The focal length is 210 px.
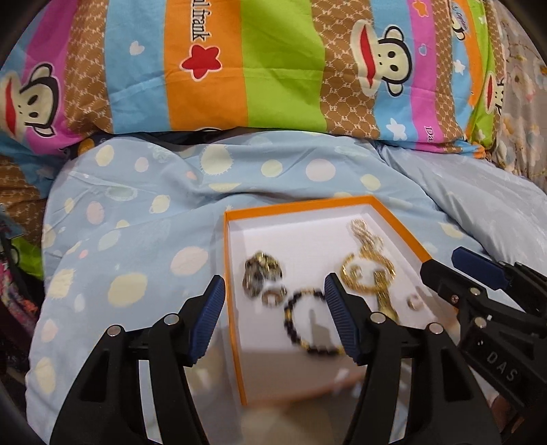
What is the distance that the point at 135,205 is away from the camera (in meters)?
0.307

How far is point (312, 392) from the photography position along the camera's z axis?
11.4 centimetres

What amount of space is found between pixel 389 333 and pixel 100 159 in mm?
467

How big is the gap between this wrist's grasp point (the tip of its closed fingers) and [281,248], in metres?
0.105

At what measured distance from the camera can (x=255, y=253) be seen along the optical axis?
216 millimetres

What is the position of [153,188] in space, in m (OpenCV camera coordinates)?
(-0.208, -0.059, 0.321)

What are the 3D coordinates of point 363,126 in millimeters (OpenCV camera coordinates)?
(193, -206, 391)

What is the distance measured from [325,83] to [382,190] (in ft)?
0.739

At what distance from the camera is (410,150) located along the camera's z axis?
45.1 cm

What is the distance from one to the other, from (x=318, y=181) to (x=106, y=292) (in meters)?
0.323

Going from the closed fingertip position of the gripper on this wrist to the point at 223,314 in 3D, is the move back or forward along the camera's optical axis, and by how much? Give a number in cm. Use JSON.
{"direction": "forward", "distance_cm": 3.7}

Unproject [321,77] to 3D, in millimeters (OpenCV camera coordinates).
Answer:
(89, -269, 317)

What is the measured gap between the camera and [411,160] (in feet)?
1.261

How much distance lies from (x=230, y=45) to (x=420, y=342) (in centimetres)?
42.2

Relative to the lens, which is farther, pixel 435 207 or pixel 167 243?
pixel 435 207

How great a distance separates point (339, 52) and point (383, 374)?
450 mm

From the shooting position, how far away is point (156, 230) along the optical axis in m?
0.245

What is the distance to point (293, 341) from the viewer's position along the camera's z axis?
0.488 feet

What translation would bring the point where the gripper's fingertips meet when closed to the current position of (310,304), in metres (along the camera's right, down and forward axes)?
(0.033, 0.039, 0.047)

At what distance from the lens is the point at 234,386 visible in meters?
0.117

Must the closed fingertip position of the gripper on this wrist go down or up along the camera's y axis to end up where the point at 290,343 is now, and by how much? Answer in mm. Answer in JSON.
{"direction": "down", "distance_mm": 62}

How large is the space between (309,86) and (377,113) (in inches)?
7.20

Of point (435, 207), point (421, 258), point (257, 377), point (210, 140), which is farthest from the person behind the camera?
point (210, 140)

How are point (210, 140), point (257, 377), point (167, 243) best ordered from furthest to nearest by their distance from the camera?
point (210, 140), point (167, 243), point (257, 377)

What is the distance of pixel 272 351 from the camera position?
0.143 m

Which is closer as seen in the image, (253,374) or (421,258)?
(253,374)

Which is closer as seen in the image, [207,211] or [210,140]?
[207,211]
